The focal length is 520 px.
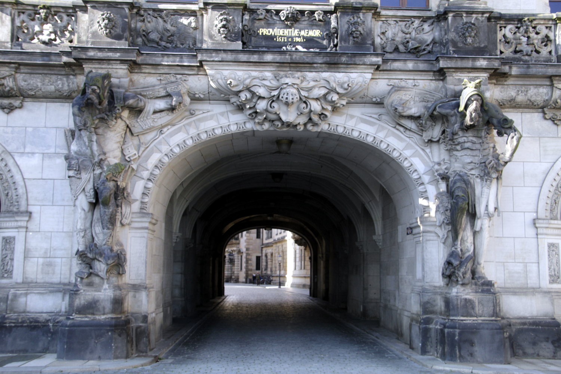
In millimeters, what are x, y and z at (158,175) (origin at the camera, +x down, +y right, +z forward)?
(-214, -2222, 9445)

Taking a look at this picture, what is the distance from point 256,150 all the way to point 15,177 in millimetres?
4959

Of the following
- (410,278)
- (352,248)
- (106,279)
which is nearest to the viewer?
(106,279)

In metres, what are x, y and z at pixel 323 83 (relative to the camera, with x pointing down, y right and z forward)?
(-1.86, 0.77, 9.34)

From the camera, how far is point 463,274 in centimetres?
879

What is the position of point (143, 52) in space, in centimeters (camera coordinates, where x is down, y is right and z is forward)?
(-241, -244, 930)

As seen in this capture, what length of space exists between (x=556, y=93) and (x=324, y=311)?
35.4ft

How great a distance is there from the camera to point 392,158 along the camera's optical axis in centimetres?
975

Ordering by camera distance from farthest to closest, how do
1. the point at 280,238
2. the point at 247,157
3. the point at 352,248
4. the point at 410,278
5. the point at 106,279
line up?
1. the point at 280,238
2. the point at 352,248
3. the point at 247,157
4. the point at 410,278
5. the point at 106,279

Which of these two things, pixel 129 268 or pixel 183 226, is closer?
pixel 129 268

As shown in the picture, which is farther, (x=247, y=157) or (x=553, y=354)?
(x=247, y=157)

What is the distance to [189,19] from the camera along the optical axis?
9.65 metres

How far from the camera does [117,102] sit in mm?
8875

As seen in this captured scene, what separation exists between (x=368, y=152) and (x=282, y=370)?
15.2 feet

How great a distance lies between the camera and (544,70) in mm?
9625

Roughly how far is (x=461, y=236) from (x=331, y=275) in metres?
13.1

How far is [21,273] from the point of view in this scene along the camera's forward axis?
30.5 ft

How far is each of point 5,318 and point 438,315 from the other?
7502 mm

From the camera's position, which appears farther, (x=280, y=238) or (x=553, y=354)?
(x=280, y=238)

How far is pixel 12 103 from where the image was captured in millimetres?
9633

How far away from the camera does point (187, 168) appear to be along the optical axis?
1095 centimetres

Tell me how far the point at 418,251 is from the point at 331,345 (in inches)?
105

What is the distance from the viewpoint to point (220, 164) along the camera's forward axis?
524 inches
